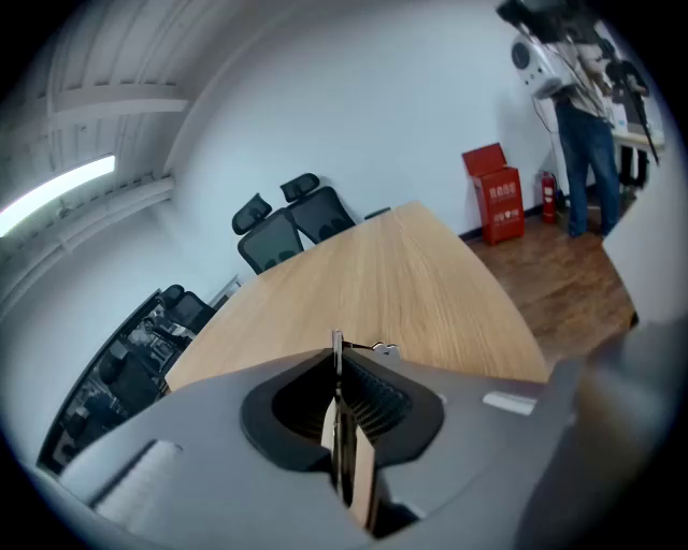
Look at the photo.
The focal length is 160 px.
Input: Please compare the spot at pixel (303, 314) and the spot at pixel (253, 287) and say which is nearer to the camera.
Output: spot at pixel (303, 314)
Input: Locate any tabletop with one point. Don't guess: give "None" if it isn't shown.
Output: (409, 280)
